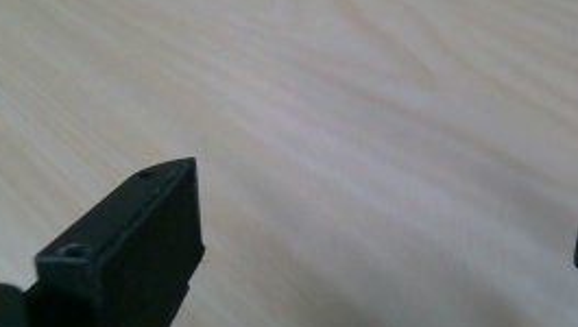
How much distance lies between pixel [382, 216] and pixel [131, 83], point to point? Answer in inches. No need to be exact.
The distance is about 4 inches.

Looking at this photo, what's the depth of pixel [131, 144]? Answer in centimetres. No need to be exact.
Somewhere near 17 centimetres.

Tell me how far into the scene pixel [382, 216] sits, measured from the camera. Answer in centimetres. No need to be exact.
The camera is 14 centimetres from pixel [382, 216].

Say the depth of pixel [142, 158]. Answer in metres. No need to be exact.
Around 0.17 metres.

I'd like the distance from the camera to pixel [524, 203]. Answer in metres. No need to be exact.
Roughly 0.14 metres from the viewpoint.

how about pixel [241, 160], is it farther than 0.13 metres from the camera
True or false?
true

